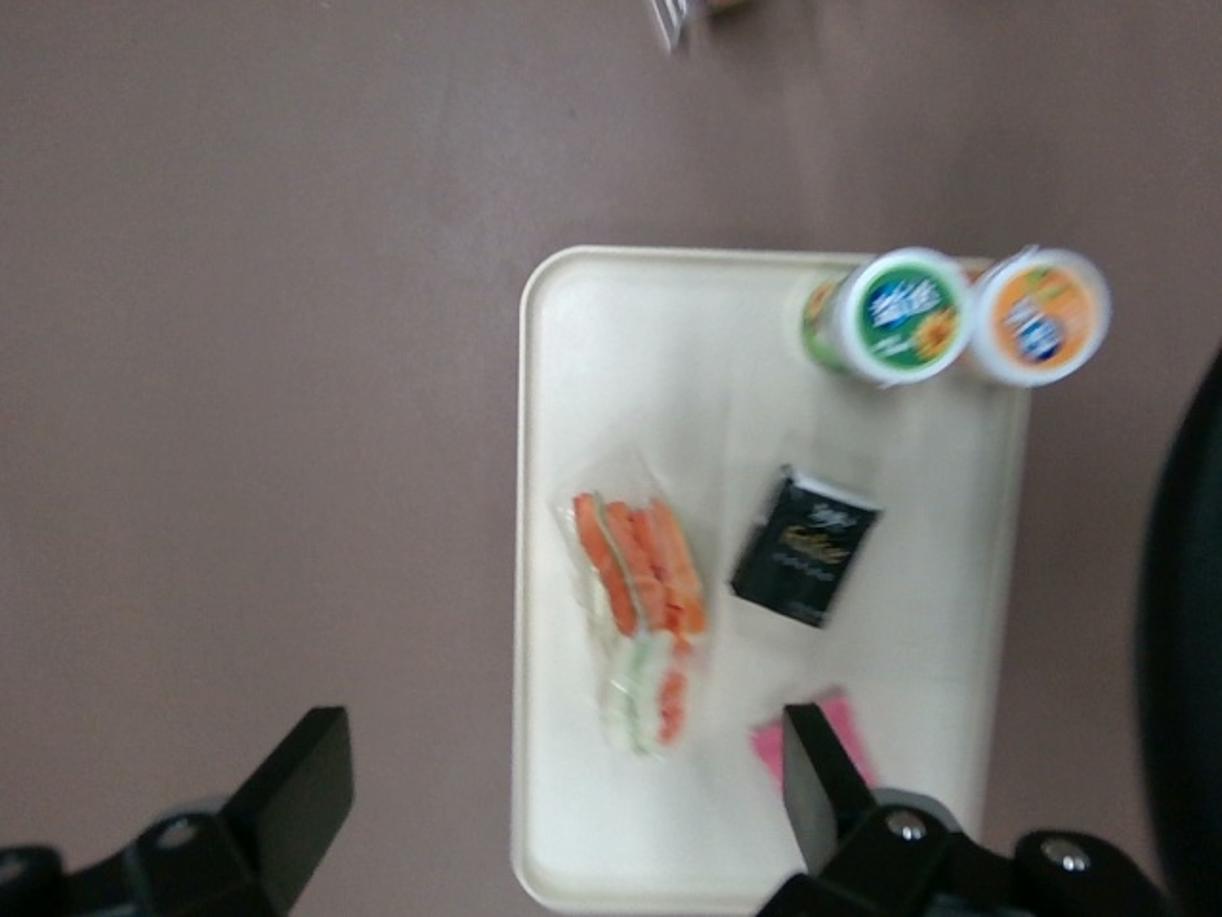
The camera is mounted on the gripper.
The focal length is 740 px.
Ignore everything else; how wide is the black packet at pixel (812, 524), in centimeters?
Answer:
~5.2 cm
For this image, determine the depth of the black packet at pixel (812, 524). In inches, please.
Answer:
~14.6 in
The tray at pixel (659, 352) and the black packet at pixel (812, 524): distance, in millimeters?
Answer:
~118 mm
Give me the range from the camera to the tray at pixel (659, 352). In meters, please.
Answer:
~0.386 m
